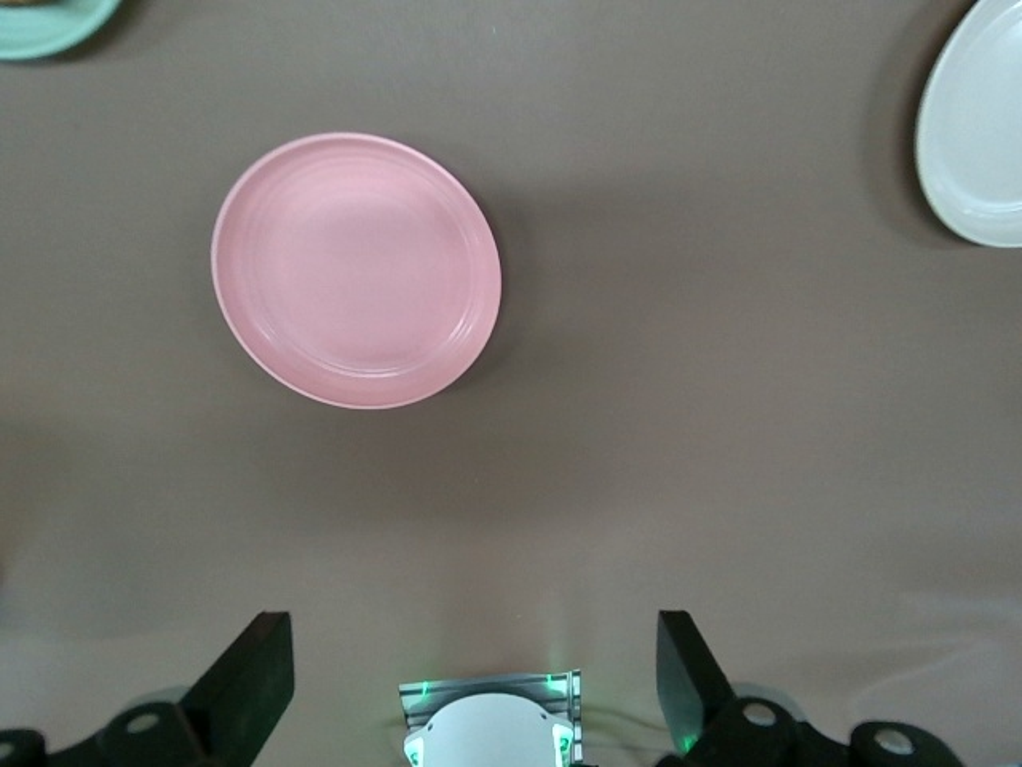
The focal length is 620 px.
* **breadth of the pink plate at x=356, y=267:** 20 centimeters
